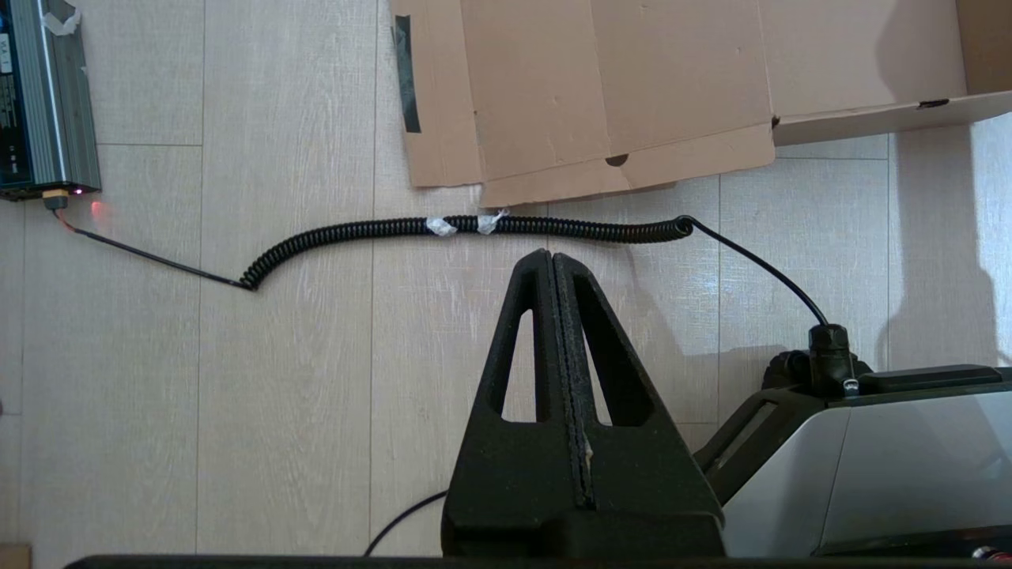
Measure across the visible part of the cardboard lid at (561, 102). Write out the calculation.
Real span ≈ 37.9 cm
Edges: (417, 102), (770, 102)
Apparent span = 770 − 417 = 353 px
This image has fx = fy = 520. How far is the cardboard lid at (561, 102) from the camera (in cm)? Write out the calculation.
Distance = focal length × real span / apparent span = 520 × 37.9 / 353 = 55.8 cm
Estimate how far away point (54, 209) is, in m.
0.58
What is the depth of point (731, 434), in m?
0.41
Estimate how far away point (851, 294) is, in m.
0.61
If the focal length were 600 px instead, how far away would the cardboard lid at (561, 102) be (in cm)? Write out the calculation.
Distance = focal length × real span / apparent span = 600 × 37.9 / 353 = 64.4 cm
